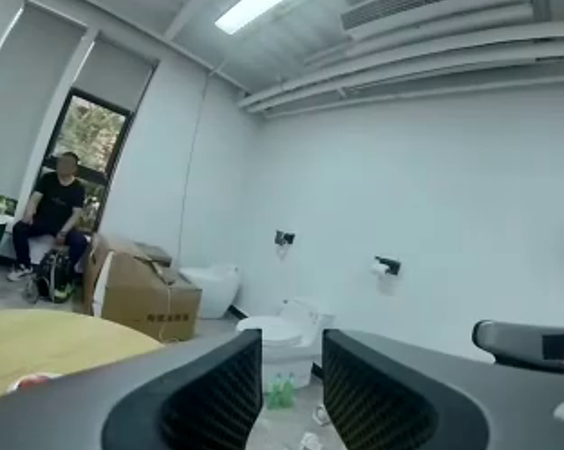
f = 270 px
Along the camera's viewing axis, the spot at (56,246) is 2.12 meters out.
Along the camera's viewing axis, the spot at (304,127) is 2.94 meters out.
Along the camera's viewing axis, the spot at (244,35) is 2.32 meters out.
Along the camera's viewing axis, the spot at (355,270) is 2.12 meters out.
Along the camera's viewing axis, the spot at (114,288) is 1.68 meters out.
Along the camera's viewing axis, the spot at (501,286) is 1.36 meters out.
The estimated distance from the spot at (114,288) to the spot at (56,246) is 1.06 meters.
